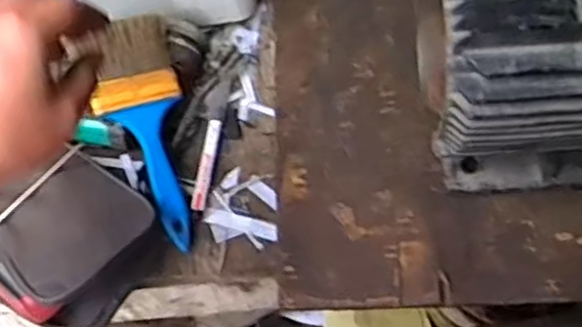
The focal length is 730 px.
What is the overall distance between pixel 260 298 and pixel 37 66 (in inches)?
13.06

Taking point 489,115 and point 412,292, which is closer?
point 489,115

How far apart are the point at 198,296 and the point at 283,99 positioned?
0.608ft

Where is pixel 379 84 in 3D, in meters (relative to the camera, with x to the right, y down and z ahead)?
(0.076, -0.068, 0.632)

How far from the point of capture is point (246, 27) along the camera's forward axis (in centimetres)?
66.7

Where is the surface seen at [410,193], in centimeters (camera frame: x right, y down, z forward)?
(9.6, 2.4, 58.9)

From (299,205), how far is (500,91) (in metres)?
0.19

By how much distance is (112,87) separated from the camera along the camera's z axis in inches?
22.97

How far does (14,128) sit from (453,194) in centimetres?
35.5

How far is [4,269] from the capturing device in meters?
0.53

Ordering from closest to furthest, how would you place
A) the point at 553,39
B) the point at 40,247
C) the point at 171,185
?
1. the point at 553,39
2. the point at 40,247
3. the point at 171,185

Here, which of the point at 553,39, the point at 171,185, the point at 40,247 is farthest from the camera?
the point at 171,185

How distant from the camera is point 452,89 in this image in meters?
0.50

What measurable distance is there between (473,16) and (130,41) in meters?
0.27

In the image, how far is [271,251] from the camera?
58.4cm

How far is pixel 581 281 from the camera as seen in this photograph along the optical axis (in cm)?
53.9

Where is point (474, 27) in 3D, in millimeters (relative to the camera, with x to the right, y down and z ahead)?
(121, -89, 485)

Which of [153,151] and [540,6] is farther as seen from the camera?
[153,151]

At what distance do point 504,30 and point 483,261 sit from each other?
0.18 m

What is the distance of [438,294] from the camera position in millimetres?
551

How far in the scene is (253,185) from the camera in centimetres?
60.9

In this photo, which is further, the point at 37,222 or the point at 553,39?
the point at 37,222

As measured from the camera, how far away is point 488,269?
55.7 centimetres
